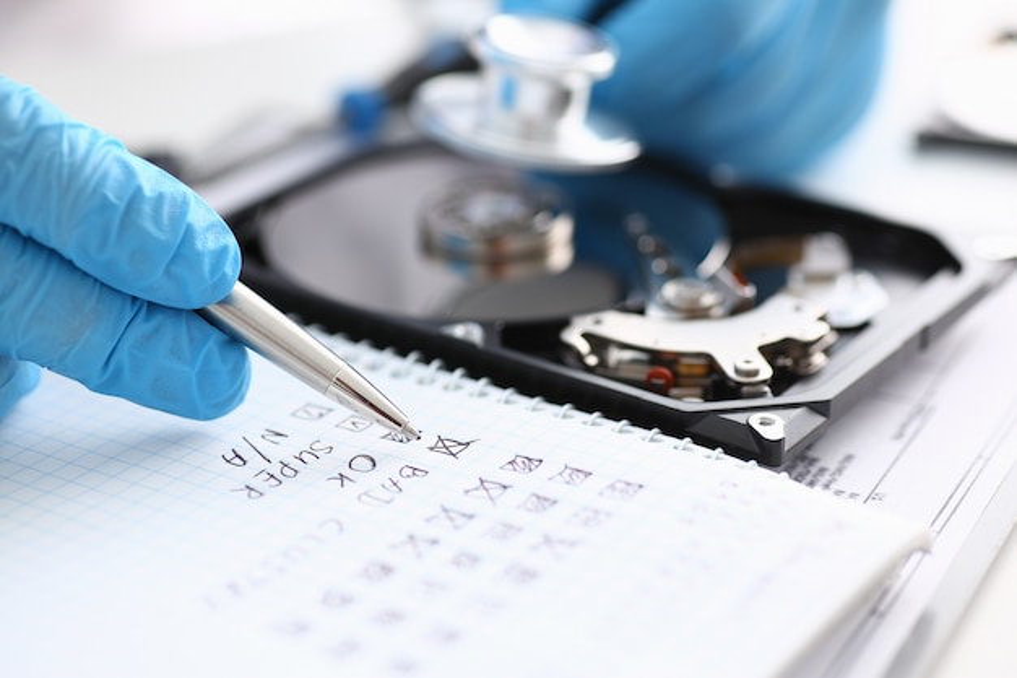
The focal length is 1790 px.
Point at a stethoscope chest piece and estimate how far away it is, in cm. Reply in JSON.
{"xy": [528, 98], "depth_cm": 41.7}
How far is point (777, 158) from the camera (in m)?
0.493
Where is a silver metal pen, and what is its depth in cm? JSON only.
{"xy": [302, 356], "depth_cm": 31.3}
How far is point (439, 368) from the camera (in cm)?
34.3
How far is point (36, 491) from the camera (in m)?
0.302
